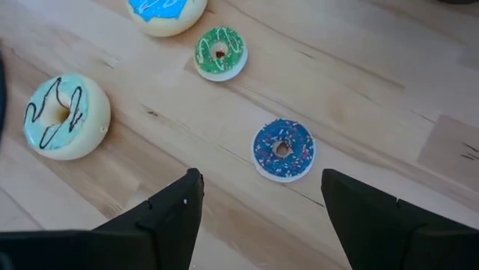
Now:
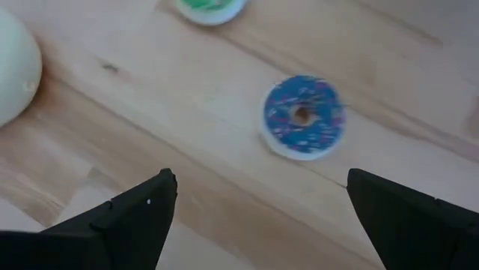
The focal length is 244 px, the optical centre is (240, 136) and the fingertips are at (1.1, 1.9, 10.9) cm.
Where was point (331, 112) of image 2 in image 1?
[302, 147]
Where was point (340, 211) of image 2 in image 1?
[313, 221]
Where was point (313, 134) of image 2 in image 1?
[286, 163]
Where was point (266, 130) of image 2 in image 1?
[255, 160]
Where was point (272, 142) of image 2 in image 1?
[259, 169]
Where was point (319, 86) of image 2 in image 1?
[293, 128]
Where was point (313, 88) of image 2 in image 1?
[288, 130]
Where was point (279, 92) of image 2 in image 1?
[264, 133]
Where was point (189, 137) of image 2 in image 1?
[205, 164]
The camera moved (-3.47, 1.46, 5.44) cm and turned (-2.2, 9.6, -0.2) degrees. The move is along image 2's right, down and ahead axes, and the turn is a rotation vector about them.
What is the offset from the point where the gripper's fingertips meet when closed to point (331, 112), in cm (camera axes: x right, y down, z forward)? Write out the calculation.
Same point in image 1: (302, 147)
Lens distortion: small
Corrected for the turn = (302, 147) rotated by (2.2, -9.6, 0.2) degrees = (260, 138)
Shift in x = 260 − 331 = -71 px
Pixels from centre = 260 − 240 = 20 px
Depth = (focal length × move right − pixels from centre × move ahead) ÷ shift = (244 × (-3.47) − 20 × 5.44) ÷ (-71) = (-846.68 − 108.8) ÷ (-71) = -955.48 ÷ (-71) = 13.5 cm
Right of the camera = (x − centre x) × depth ÷ focal length = (331 − 240) × 13.5 ÷ 244 = 5.0 cm
Down from the camera = (y − centre y) × depth ÷ focal length = (112 − 136) × 13.5 ÷ 244 = -1.3 cm
From the fingertips = (right, down, depth) − fingertips = (5.0, -1.3, 13.5) − (1.1, 1.9, 10.9) = (3.9, -3.2, 2.6) cm
Between the fingers? no
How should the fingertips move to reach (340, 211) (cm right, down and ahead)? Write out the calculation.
Same point in image 1: (313, 221)
Lens distortion: small
Corrected for the turn = (313, 221) rotated by (2.2, -9.6, 0.2) degrees = (269, 208)
Shift in x = 269 − 340 = -71 px
Pixels from centre = 269 − 240 = 29 px
Depth = (focal length × move right − pixels from centre × move ahead) ÷ shift = (244 × (-3.47) − 29 × 5.44) ÷ (-71) = (-846.68 − 157.76) ÷ (-71) = -1004.44 ÷ (-71) = 14.1 cm
Right of the camera = (x − centre x) × depth ÷ focal length = (340 − 240) × 14.1 ÷ 244 = 5.8 cm
Down from the camera = (y − centre y) × depth ÷ focal length = (211 − 136) × 14.1 ÷ 244 = 4.3 cm
From the fingertips = (right, down, depth) − fingertips = (5.8, 4.3, 14.1) − (1.1, 1.9, 10.9) = (4.7, 2.4, 3.2) cm
Between the fingers? no
